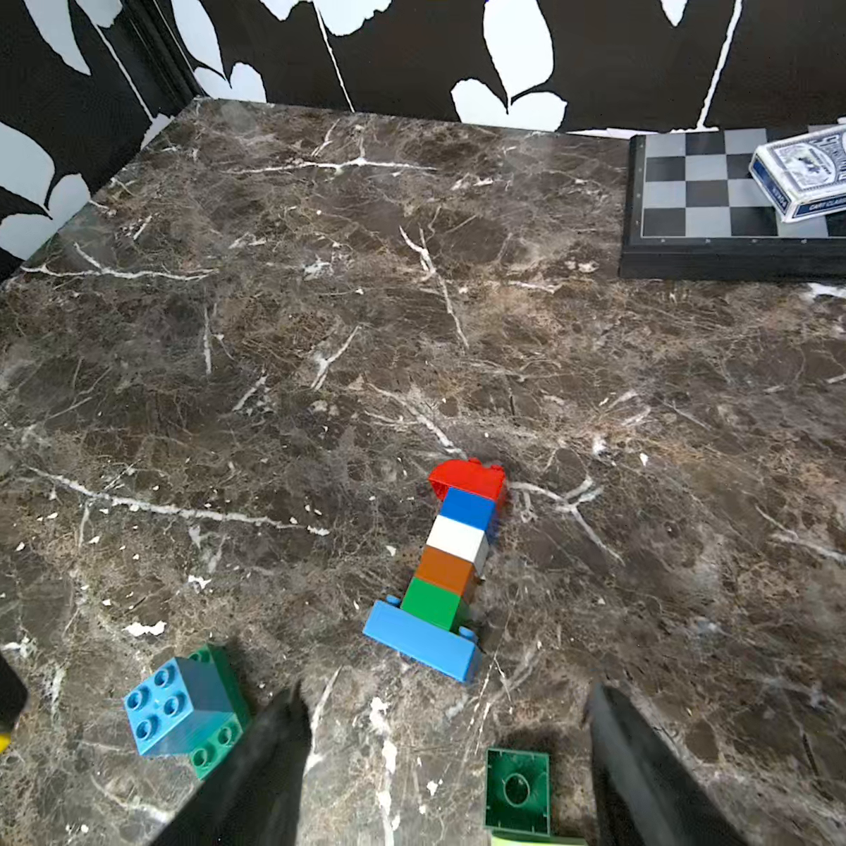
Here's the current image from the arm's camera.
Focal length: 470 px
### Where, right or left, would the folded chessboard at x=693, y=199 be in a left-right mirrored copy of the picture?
left

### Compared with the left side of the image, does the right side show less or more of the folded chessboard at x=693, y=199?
more

